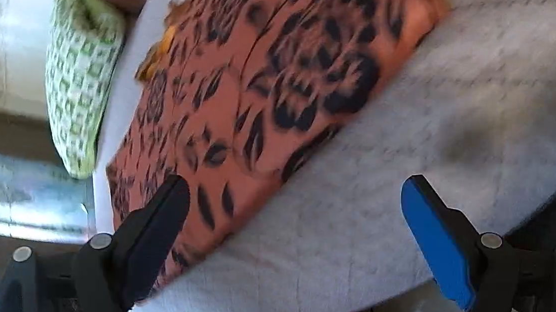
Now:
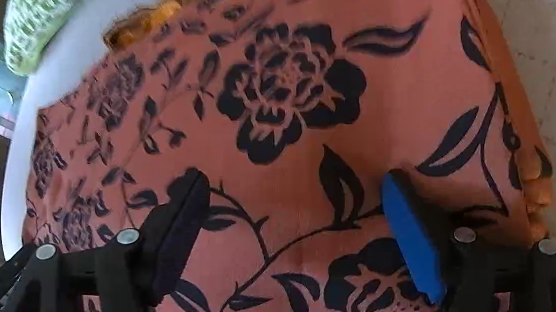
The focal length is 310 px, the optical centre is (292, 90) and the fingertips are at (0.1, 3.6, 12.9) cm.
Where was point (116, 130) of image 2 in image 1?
[161, 116]
